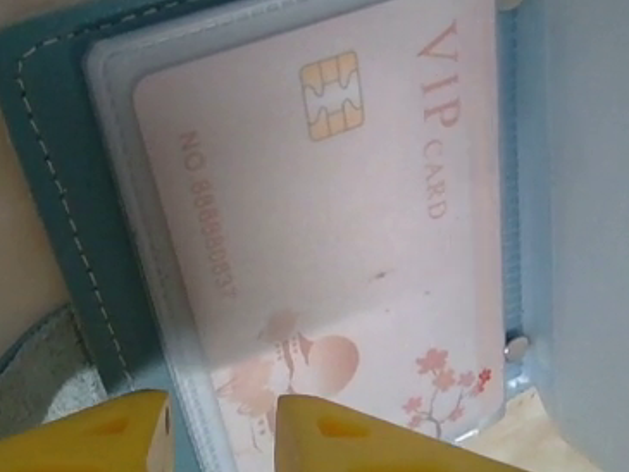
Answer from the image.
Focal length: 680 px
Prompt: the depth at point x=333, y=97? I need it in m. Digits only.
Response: 0.093

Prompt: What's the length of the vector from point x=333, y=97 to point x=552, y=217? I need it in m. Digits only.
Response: 0.050

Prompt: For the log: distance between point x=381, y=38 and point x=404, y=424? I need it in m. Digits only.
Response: 0.072

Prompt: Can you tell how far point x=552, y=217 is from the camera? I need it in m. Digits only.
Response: 0.122

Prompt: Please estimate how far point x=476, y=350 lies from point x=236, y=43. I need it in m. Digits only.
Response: 0.076

